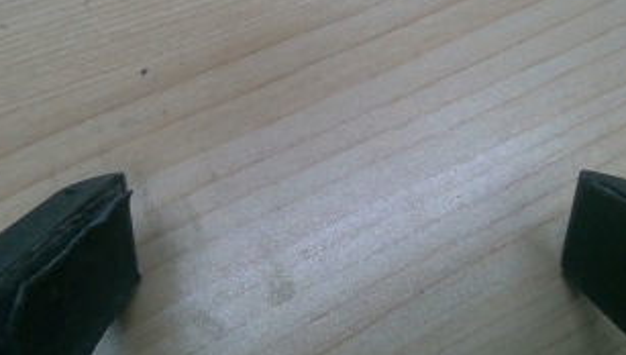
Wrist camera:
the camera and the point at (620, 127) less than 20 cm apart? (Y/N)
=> Y
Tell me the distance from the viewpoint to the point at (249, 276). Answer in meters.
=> About 0.099 m
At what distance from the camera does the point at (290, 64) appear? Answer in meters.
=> About 0.121 m
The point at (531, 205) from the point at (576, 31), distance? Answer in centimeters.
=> About 5.8 cm
